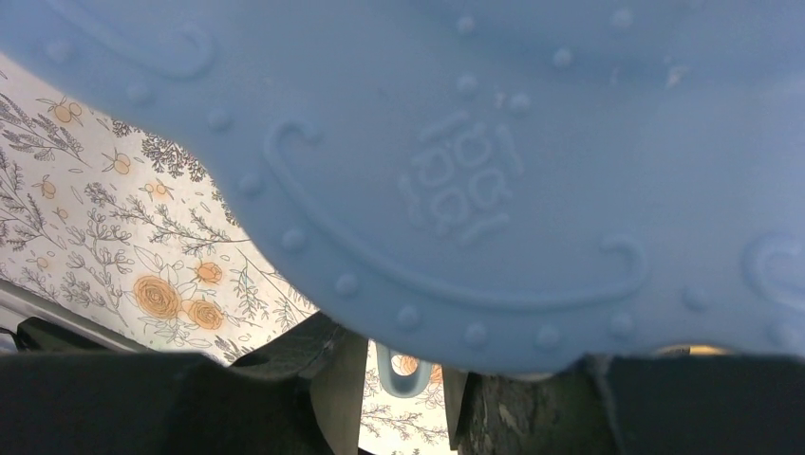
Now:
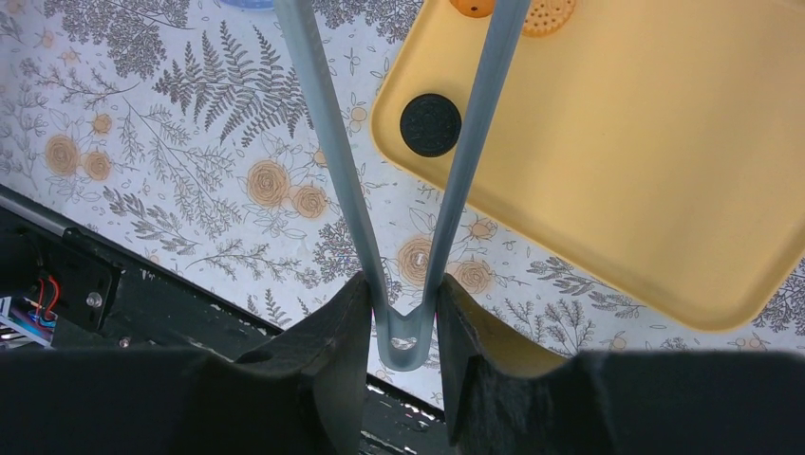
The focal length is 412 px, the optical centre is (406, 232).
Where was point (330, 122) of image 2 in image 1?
moved
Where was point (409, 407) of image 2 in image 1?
out of view
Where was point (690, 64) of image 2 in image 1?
out of view
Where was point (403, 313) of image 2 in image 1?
out of view
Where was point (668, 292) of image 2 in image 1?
out of view
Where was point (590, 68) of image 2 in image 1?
out of view
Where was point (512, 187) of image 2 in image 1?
hidden
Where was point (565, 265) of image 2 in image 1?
out of view
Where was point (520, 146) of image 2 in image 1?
hidden
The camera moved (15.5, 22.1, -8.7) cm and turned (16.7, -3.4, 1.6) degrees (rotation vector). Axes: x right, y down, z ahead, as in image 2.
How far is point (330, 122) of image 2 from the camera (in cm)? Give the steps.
In image 1: it moved, so can't triangulate
Depth by eye ≈ 9.8 cm
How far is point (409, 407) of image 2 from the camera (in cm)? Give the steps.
In image 1: out of view, so can't triangulate
Depth by eye ≈ 34.7 cm
